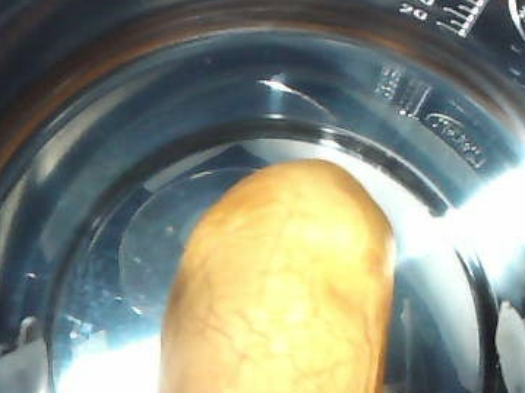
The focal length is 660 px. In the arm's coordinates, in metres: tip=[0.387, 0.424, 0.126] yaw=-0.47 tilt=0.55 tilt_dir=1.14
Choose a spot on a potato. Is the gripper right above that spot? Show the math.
Potato: at (274, 352)
Where the gripper would land: (277, 338)
Offset right in the image: about -0.001 m
Offset up in the image: about -0.003 m
Image right, in the arm's axes = (cos(yaw), sin(yaw)) = (cos(-0.47), sin(-0.47)) = (0.892, -0.453)
Image up, in the arm's axes = (-sin(yaw), cos(yaw)) = (0.453, 0.892)
Move = offset right * image right + offset up * image up = -0.001 * (0.892, -0.453) + (-0.003) * (0.453, 0.892) = (-0.002, -0.002) m
New position = tip + move = (0.387, 0.424) + (-0.002, -0.002) = (0.385, 0.422) m
Length of the move = sqrt((-0.002)^2 + (-0.002)^2) = 0.003 m
Lined up (within 0.02 m)? 0.003 < 0.02, so yes
